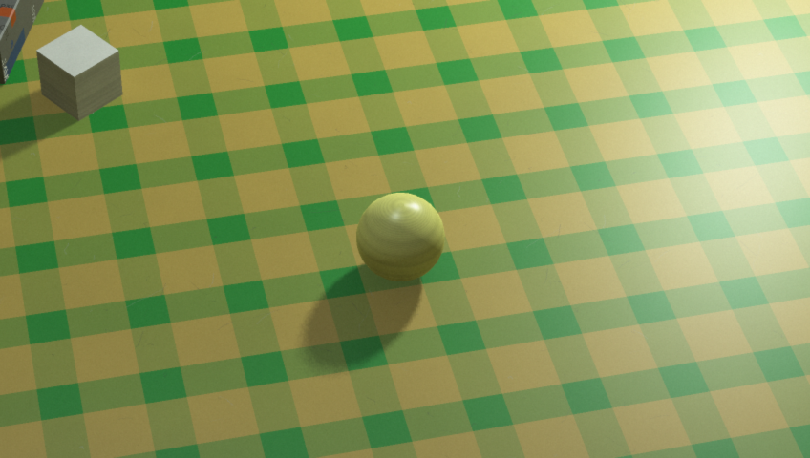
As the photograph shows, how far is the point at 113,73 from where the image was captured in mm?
999

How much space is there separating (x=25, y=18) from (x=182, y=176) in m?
0.134

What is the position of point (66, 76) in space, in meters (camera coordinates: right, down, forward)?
(-0.163, -0.073, 0.983)

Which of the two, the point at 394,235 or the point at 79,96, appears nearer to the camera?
the point at 394,235

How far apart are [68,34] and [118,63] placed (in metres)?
0.029

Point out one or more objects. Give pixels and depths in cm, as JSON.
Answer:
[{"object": "block", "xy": [79, 72], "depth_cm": 98.0}]

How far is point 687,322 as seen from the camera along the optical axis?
914mm

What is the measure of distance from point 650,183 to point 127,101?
10.22 inches

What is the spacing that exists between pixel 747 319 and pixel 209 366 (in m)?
0.241

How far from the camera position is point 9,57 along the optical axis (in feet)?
3.332

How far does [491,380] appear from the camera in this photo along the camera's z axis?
88.6 cm

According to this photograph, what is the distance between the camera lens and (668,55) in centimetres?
104.7

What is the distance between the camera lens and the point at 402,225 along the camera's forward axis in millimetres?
899

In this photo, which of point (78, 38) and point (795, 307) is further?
point (78, 38)

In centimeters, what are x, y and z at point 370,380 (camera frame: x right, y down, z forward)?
(-1.5, 6.5, 88.4)

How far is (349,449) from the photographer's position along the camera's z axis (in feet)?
2.807

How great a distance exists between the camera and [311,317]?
0.909 meters
